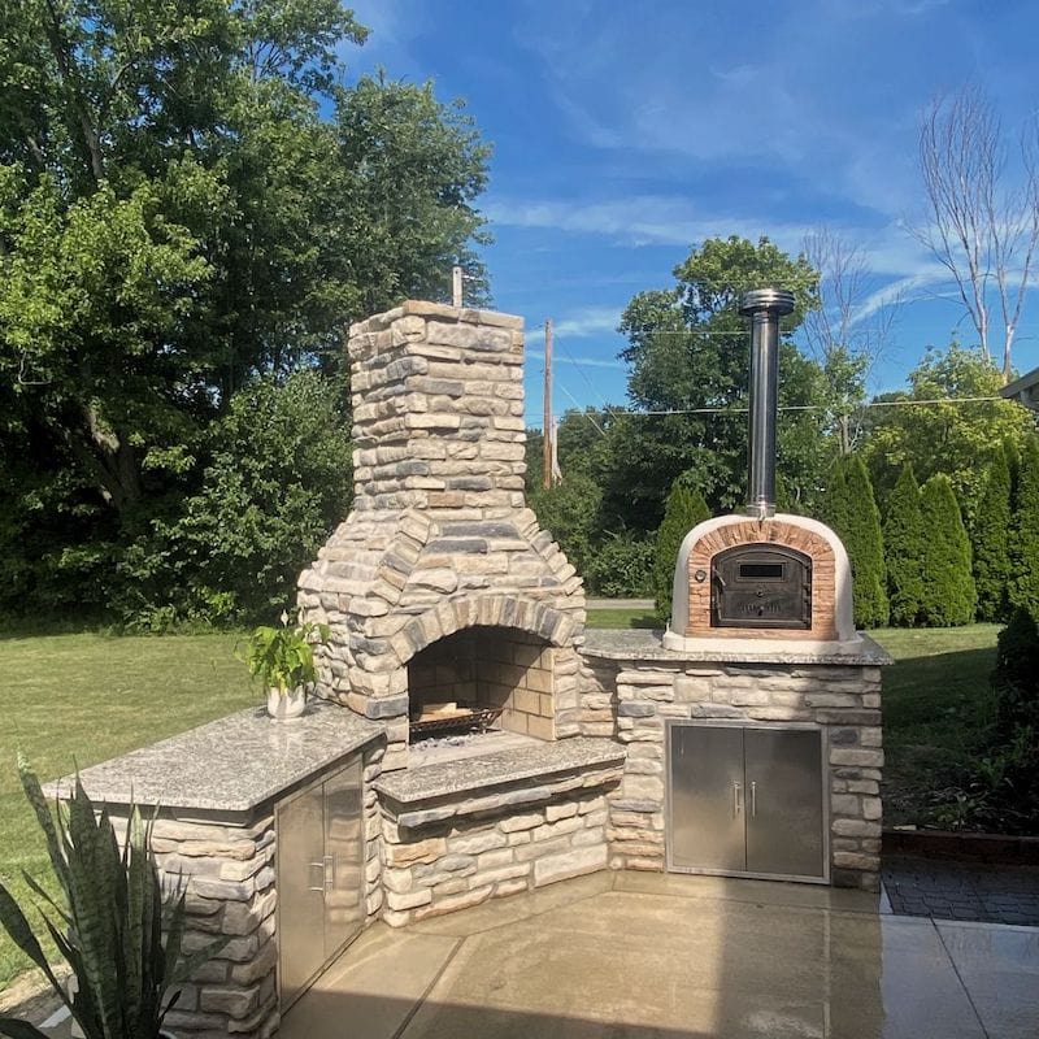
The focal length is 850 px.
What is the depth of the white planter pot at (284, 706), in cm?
462.9
